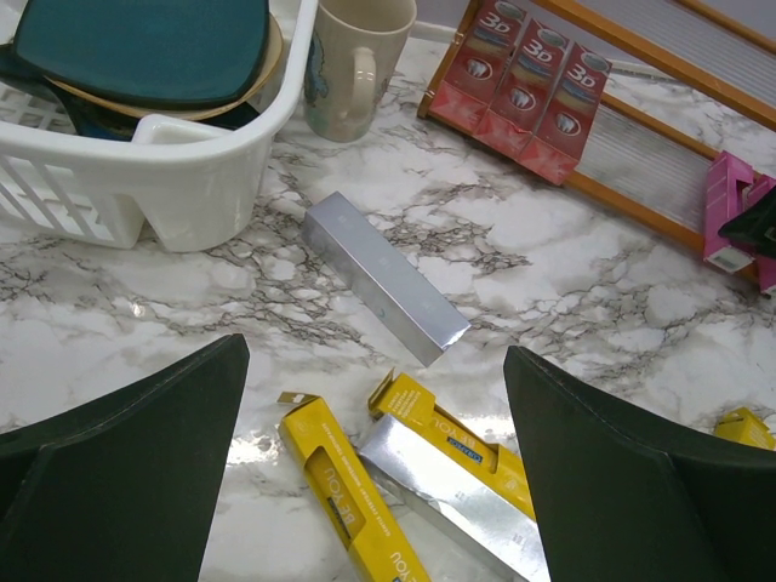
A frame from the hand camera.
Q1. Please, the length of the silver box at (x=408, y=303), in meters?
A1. Approximately 0.166 m.

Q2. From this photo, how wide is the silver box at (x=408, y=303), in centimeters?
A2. Approximately 5.4 cm.

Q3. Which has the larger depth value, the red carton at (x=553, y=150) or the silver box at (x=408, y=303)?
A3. The red carton.

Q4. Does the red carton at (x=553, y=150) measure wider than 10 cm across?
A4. No.

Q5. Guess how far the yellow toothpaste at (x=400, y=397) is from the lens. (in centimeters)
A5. Approximately 36.8 cm.

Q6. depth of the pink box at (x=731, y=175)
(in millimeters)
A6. Approximately 570 mm.

